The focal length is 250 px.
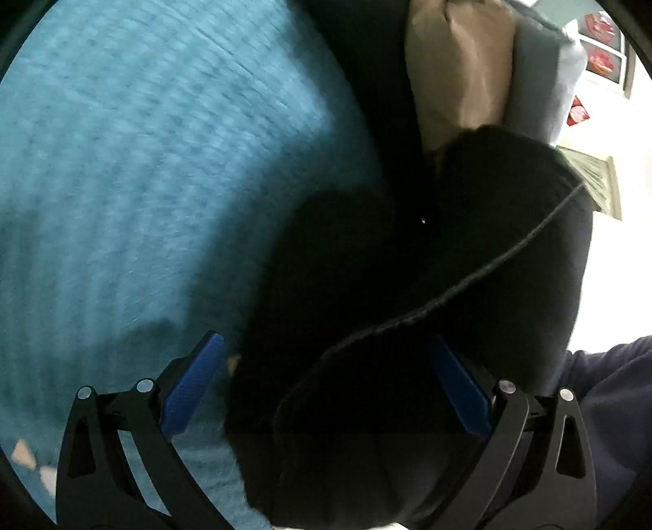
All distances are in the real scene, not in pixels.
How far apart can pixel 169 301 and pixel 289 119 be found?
0.173 meters

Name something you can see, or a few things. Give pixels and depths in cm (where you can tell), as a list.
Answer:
- large black garment [469,260]
- teal quilted cover [143,164]: 11.7 cm

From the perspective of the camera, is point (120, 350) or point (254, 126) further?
point (254, 126)

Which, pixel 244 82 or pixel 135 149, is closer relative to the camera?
pixel 135 149

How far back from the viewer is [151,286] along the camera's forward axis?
0.143 metres

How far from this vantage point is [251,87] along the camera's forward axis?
0.156 meters

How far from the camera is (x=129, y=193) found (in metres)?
0.116

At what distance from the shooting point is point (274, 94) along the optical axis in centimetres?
17.0

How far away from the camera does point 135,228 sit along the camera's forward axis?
12.5 cm

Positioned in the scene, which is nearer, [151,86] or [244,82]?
[151,86]

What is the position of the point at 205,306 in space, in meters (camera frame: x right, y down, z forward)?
(-0.095, 0.034, 0.179)

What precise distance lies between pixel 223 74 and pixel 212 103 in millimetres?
27

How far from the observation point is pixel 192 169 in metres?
0.147

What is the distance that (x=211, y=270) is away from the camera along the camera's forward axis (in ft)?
0.582

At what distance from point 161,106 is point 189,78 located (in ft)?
0.095

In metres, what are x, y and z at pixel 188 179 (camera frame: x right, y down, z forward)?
(-0.095, -0.059, 0.147)

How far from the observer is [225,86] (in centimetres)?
14.1
